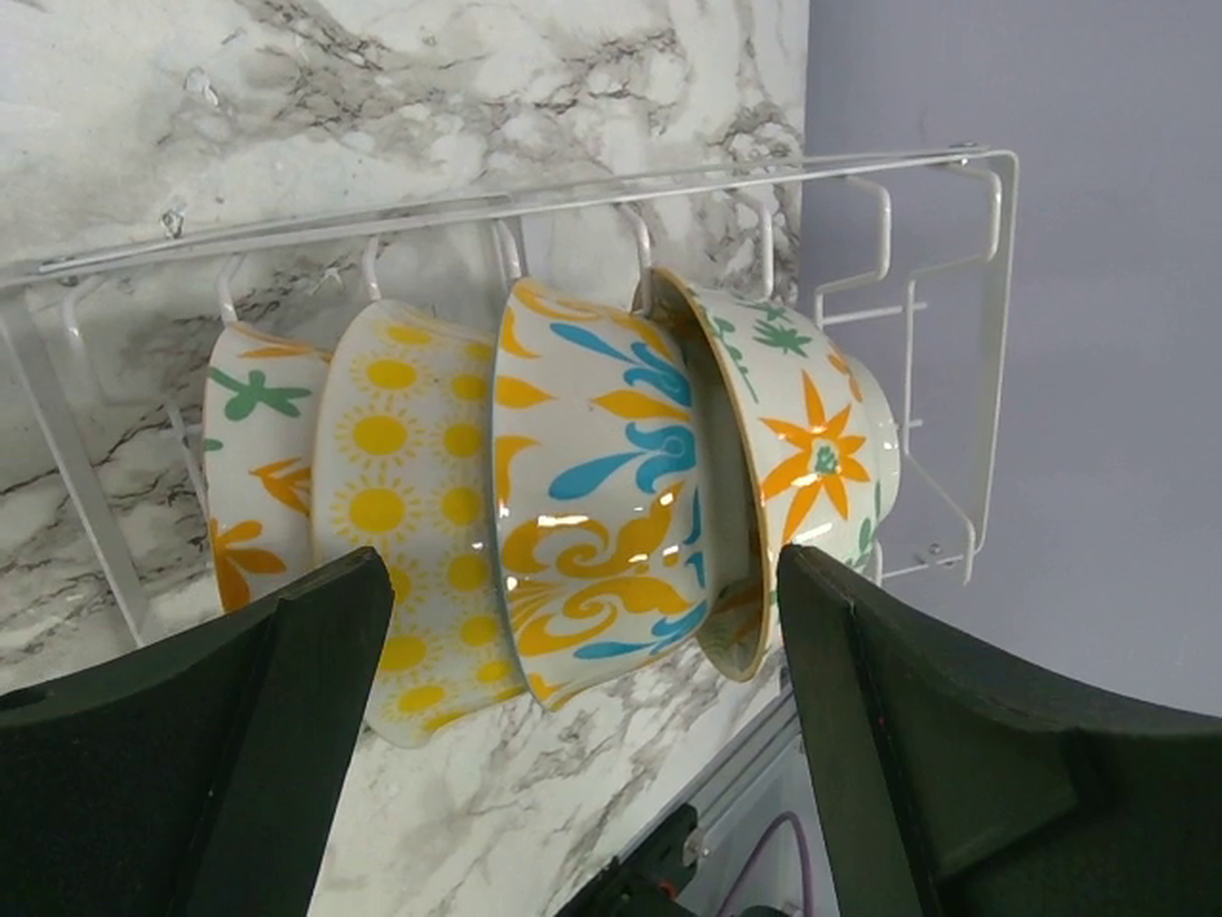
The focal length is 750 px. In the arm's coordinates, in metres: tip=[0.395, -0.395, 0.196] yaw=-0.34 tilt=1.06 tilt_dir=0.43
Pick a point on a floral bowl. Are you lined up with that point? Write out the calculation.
Floral bowl: at (401, 449)
Where the gripper would land if lowered vertically: (528, 547)
Error right in the picture ≈ -0.013 m
Error up in the picture ≈ 0.020 m
Picture right, in the arm's axes = (cos(yaw), sin(yaw)) = (cos(-0.34), sin(-0.34)) = (0.943, -0.333)
Picture up, in the arm's axes = (-sin(yaw), cos(yaw)) = (0.333, 0.943)
Move = error right × picture right + error up × picture up = -0.013 × (0.943, -0.333) + 0.020 × (0.333, 0.943) = (-0.006, 0.023) m
Target = tip + move = (0.395, -0.395) + (-0.006, 0.023) = (0.389, -0.372) m
Distance to move = √((-0.006)² + 0.023²) = 0.024 m
Lined up (within 0.02 m)? 0.024 ≥ 0.02, so no
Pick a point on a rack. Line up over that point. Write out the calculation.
Rack: at (974, 163)
Where the gripper would land if lowered vertically: (528, 547)
Error right in the picture ≈ 0.169 m
Error up in the picture ≈ 0.095 m
Picture right, in the arm's axes = (cos(yaw), sin(yaw)) = (cos(-0.34), sin(-0.34)) = (0.943, -0.333)
Picture up, in the arm's axes = (-sin(yaw), cos(yaw)) = (0.333, 0.943)
Move = error right × picture right + error up × picture up = 0.169 × (0.943, -0.333) + 0.095 × (0.333, 0.943) = (0.191, 0.033) m
Target = tip + move = (0.395, -0.395) + (0.191, 0.033) = (0.586, -0.362) m
Distance to move = √(0.191² + 0.033²) = 0.194 m
Lined up already (within 0.02 m)? 0.194 ≥ 0.02, so no
